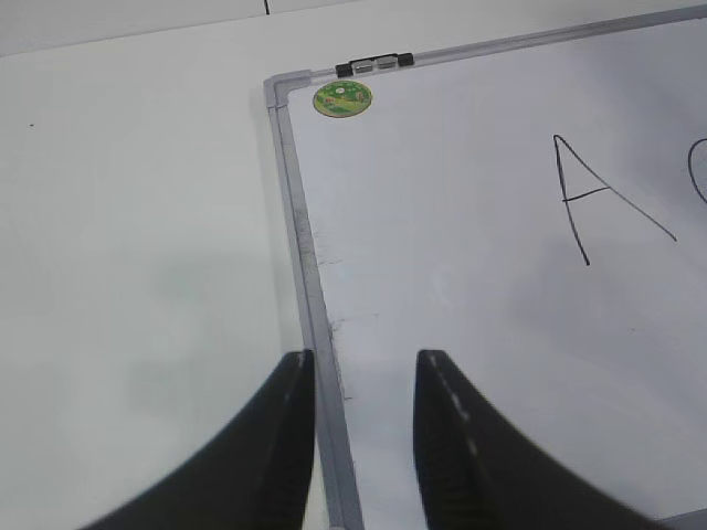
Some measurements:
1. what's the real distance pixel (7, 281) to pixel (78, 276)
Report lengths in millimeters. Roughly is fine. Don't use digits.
Fifty-one millimetres
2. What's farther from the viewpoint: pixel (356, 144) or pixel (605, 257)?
Pixel (356, 144)
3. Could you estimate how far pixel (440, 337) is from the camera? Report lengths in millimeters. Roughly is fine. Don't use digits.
Three hundred forty millimetres
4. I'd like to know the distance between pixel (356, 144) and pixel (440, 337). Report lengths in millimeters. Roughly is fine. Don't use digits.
One hundred ninety-two millimetres
